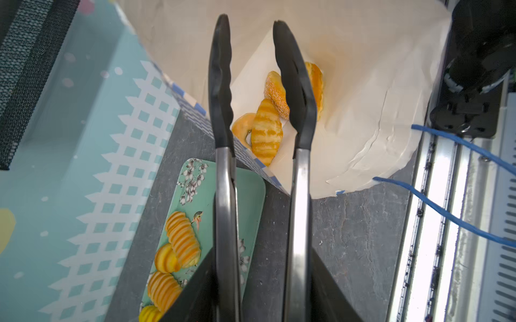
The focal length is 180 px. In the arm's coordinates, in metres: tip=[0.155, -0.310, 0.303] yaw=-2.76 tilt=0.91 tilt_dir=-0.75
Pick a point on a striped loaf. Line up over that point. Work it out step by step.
Striped loaf: pixel (266, 133)
Where the gripper would land: (260, 260)
Offset right in the image ≈ -0.099 m (as if seen from straight overhead; perspective puts the point's pixel right of the landing spot)
Offset up in the image ≈ 0.182 m
Image right, in the arm's axes = (cos(yaw), sin(yaw)) = (cos(-2.76), sin(-2.76)) = (-0.928, -0.372)
Image up, in the arm's axes = (-sin(yaw), cos(yaw)) = (0.372, -0.928)
Move = offset right × image right + offset up × image up = -0.099 × (-0.928, -0.372) + 0.182 × (0.372, -0.928) = (0.160, -0.132) m
Target = tip + move = (0.155, -0.310) + (0.160, -0.132) = (0.315, -0.442) m
Distance to move = √(0.160² + (-0.132)²) = 0.207 m
Lined up already (within 0.02 m)? 0.207 ≥ 0.02, so no
